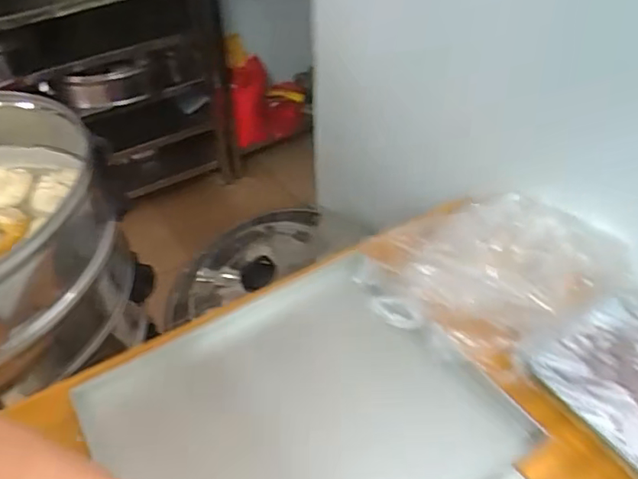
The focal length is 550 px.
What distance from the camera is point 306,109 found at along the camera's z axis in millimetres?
2390

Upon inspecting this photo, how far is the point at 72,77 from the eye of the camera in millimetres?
1721

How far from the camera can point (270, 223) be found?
128.0cm

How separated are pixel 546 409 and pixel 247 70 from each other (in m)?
1.794

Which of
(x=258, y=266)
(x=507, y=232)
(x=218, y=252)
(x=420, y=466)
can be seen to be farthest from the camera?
(x=218, y=252)

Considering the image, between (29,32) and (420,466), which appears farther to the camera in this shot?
(29,32)

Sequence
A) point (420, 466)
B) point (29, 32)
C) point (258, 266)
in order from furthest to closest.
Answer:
point (29, 32)
point (258, 266)
point (420, 466)

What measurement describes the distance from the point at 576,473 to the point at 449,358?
16.1 centimetres

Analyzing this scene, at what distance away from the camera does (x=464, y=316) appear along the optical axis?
674 millimetres

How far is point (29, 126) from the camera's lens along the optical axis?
908mm

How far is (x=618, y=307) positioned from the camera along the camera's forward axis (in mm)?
662

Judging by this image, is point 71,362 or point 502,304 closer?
point 502,304

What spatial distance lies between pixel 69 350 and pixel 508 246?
64.2 centimetres

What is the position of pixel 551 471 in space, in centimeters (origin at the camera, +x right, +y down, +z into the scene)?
(23.5, 23.7, 58.8)

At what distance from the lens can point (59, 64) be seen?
66.01 inches

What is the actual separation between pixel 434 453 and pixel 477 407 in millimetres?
67

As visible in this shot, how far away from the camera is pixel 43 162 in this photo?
939 millimetres

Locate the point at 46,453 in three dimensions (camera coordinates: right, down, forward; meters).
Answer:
(-0.155, 0.121, 0.300)

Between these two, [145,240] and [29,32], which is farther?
[145,240]

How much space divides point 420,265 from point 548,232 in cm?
18.4

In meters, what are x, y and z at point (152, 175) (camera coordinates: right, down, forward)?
(-0.719, -0.275, 2.303)

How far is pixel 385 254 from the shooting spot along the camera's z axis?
2.321 ft

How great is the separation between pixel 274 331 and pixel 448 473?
0.809ft
